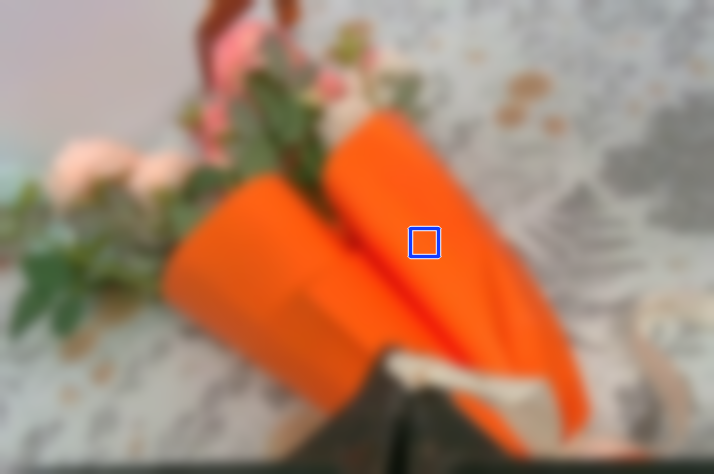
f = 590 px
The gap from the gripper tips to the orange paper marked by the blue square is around 7.4 inches.
